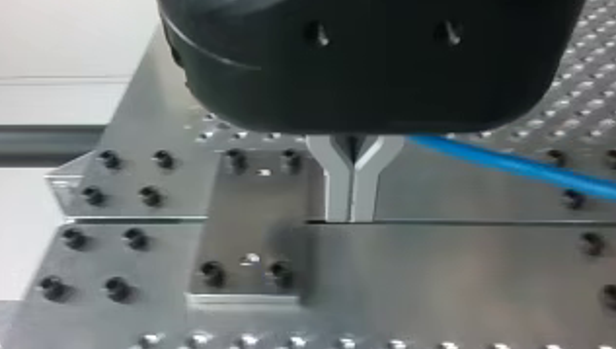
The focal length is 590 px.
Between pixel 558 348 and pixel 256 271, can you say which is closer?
pixel 558 348

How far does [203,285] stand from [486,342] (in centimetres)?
11.9

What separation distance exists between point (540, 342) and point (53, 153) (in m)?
0.32

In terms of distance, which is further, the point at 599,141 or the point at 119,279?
the point at 599,141

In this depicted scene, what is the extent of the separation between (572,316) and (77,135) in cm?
32.0

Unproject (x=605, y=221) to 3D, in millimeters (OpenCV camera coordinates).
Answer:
(140, 22, 281)

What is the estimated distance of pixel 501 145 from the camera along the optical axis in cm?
32.8

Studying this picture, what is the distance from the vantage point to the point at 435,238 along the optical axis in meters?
0.28

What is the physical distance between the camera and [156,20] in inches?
60.72

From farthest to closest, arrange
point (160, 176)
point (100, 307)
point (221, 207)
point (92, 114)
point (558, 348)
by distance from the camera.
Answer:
point (92, 114) → point (160, 176) → point (221, 207) → point (100, 307) → point (558, 348)

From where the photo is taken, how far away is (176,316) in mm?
251

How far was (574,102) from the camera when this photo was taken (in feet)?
1.16

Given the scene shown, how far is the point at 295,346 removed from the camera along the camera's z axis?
9.34 inches

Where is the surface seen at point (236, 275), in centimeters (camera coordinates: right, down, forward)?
(-3.1, 4.5, 26.0)

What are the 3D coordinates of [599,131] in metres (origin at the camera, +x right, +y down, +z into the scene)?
(0.163, -0.024, 0.333)

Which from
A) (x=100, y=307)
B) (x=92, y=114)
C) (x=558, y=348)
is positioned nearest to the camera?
(x=558, y=348)

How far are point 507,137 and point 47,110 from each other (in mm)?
1512

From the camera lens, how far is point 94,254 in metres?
0.28

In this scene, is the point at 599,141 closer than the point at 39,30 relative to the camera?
Yes

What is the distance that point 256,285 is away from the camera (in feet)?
0.84

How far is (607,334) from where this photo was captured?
235 mm

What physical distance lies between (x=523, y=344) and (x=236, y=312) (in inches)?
4.58

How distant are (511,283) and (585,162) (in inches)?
3.83
